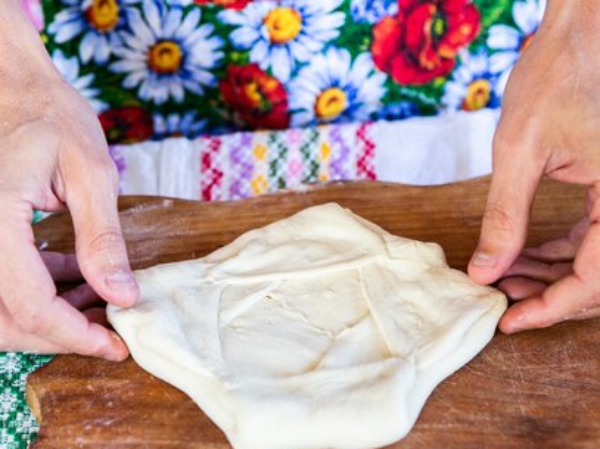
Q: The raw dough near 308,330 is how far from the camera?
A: Approximately 643 millimetres
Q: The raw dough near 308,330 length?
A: Approximately 170 millimetres
